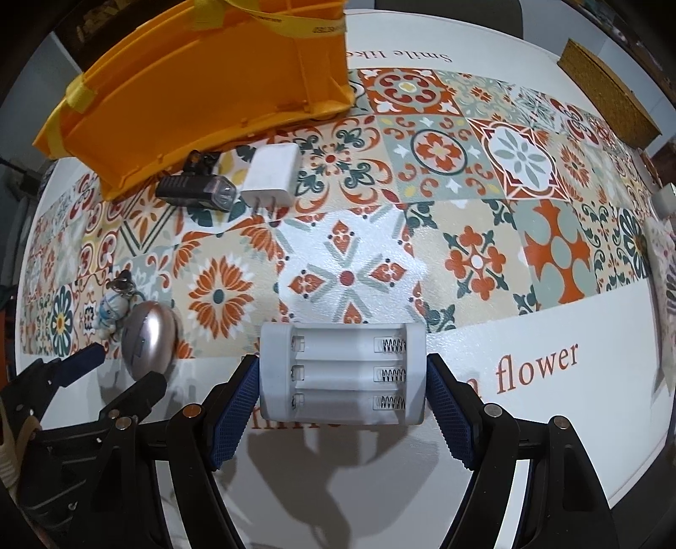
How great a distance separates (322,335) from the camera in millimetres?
117

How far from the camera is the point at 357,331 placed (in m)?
0.12

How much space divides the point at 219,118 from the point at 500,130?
271 mm

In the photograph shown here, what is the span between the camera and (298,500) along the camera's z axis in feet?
0.46

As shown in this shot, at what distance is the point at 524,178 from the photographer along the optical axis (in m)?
0.18

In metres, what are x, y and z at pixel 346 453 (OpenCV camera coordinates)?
(0.003, 0.105, 0.146)

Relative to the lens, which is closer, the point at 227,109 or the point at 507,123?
the point at 227,109

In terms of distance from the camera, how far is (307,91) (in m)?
0.16

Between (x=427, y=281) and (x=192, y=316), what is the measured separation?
169 millimetres

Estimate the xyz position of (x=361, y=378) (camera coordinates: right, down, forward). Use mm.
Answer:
(9, 39, 112)

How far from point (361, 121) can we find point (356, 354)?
0.20 metres

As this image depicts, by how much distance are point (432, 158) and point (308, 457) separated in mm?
243

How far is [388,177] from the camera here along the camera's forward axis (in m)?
0.18

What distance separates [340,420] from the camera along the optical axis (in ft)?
0.36

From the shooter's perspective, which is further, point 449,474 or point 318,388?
point 449,474

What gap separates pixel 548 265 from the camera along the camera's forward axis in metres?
0.16

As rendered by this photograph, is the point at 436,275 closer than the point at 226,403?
No
